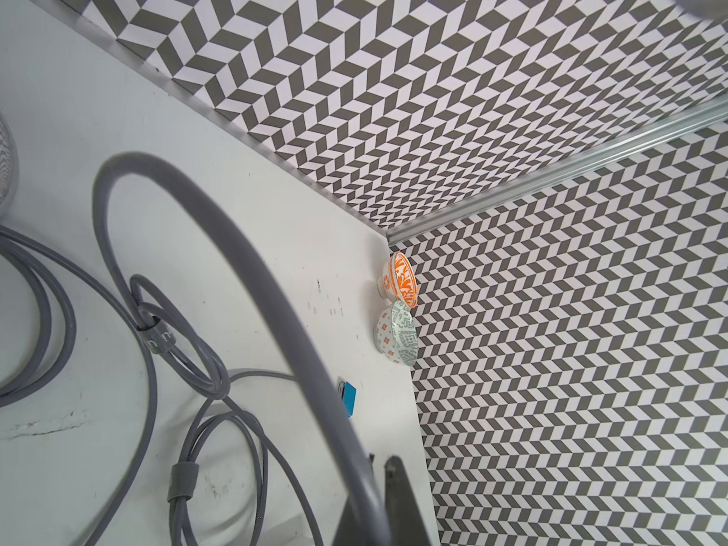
Q: camera to the surface at 713,115 distance pls
Answer in a sentence.
A: It's roughly 0.549 m from the lens.
Q: camera to the surface at 478,442 distance pls
Answer in a sentence.
A: It's roughly 0.678 m from the lens.
Q: camera to the surface at 435,118 distance pls
Answer in a sentence.
A: It's roughly 0.460 m from the lens.
